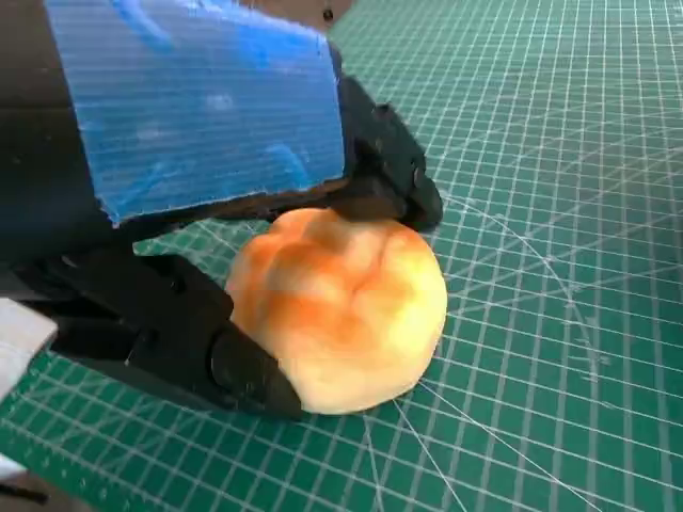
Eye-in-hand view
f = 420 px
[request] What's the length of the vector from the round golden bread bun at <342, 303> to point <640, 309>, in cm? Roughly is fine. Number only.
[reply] 12
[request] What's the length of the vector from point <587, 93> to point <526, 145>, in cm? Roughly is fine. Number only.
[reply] 6
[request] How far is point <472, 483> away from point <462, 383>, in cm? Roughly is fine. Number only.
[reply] 3
